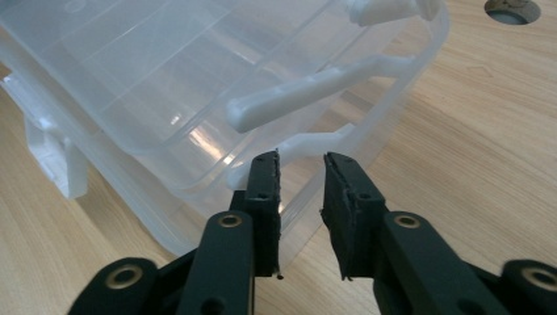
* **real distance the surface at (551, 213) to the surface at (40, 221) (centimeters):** 38.0
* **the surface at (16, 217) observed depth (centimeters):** 23.6
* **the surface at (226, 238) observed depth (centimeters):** 6.5
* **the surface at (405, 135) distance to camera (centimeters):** 23.3
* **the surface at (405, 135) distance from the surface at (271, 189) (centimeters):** 18.7
